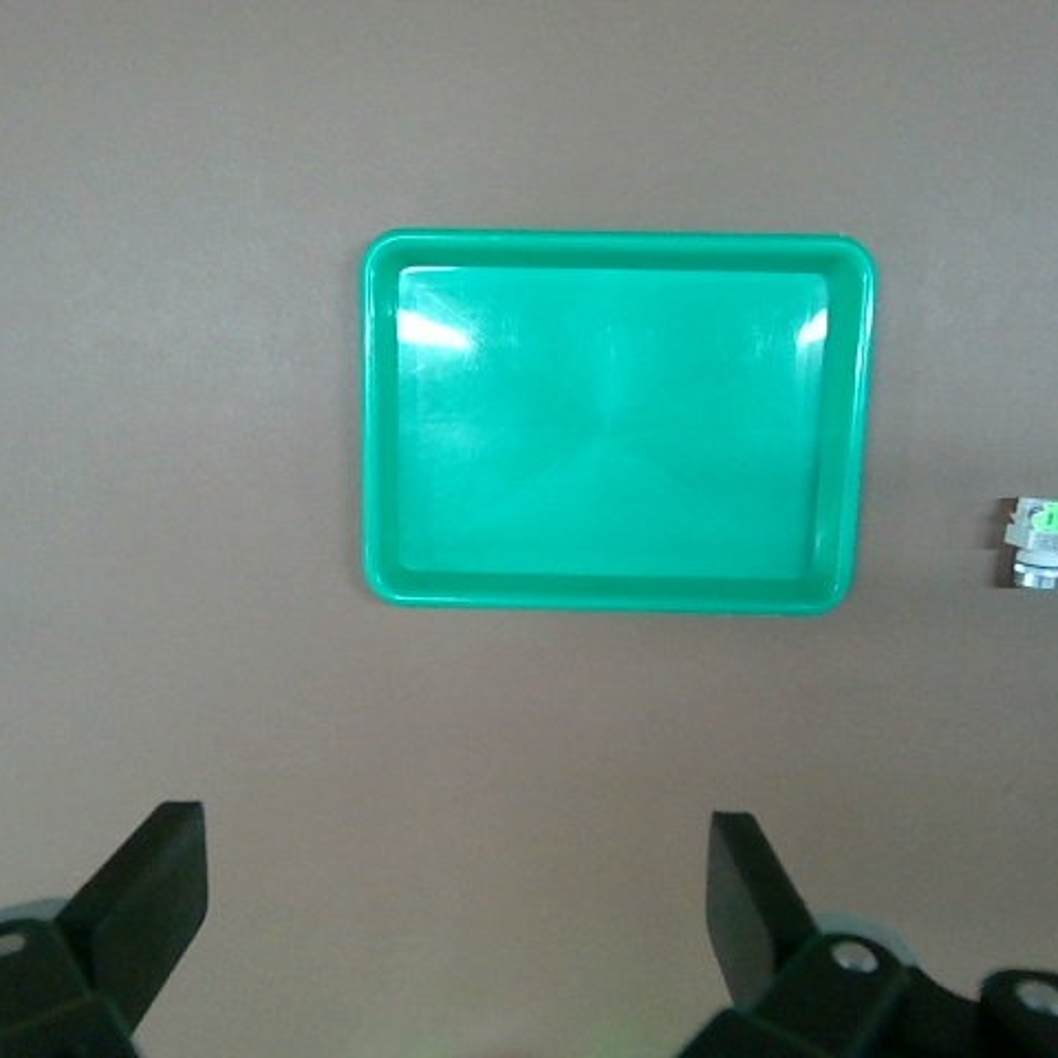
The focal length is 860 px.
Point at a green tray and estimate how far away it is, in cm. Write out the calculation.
Location: (616, 419)
Opposite edges: (365, 415), (863, 426)
Apparent span = √((863 - 365)² + (426 - 415)²) = 498 px
Actual span ≈ 33.6 cm
Distance from the camera = focal length × actual span / apparent span = 860 × 33.6 / 498 = 58.0 cm
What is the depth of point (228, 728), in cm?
63.9
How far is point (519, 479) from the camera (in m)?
0.60
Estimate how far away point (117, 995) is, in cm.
11.9
